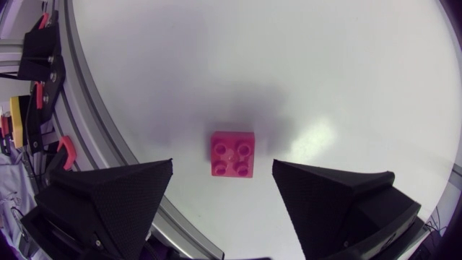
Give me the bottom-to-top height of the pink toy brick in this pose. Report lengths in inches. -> Around 0.8 inches
